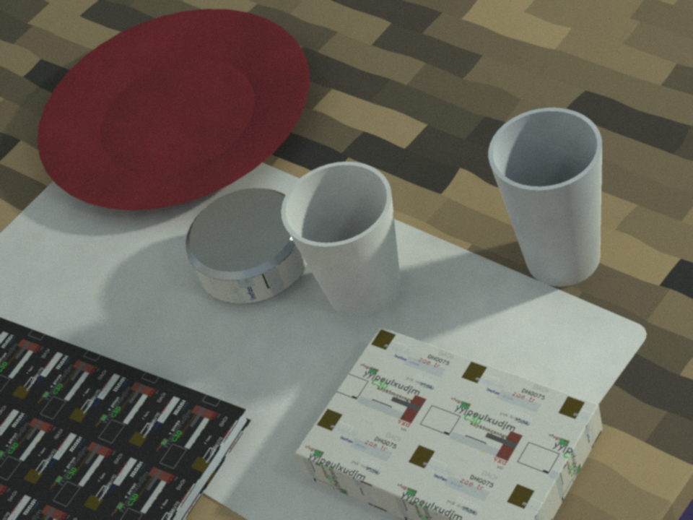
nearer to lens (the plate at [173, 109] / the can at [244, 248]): The can
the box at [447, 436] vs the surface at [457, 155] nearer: The box at [447, 436]
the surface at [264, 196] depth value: 104.8 cm
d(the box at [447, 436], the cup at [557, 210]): 15.6 cm
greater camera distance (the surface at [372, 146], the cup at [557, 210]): The surface at [372, 146]
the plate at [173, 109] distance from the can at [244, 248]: 20.4 cm
